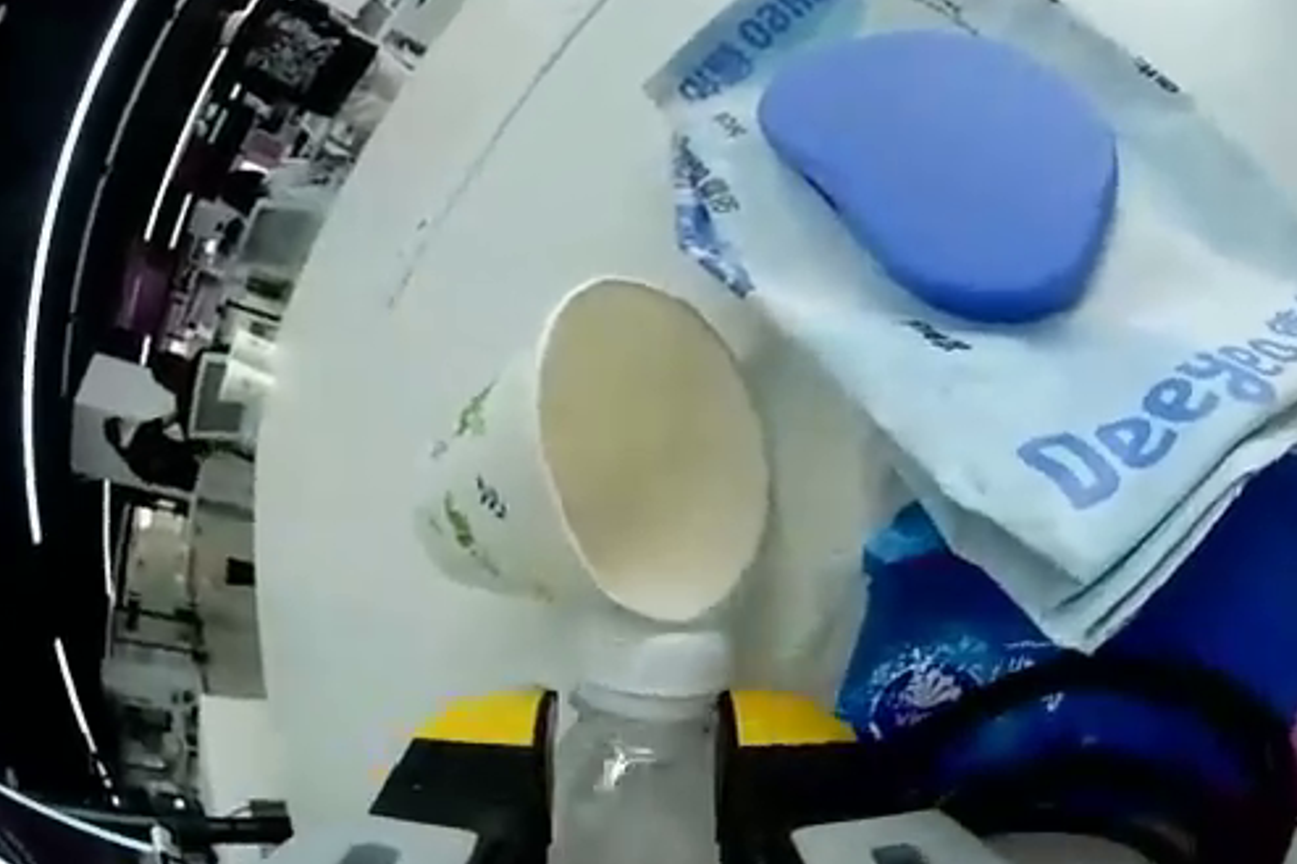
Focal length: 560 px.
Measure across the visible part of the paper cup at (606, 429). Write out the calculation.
True span ≈ 6.8 cm
Edge pixels: (575, 600), (634, 282)
Span in the image = √((634 - 575)² + (600 - 282)²) = 323 px
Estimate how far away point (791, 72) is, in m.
0.131
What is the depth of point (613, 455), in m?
0.106
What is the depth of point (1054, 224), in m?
0.072
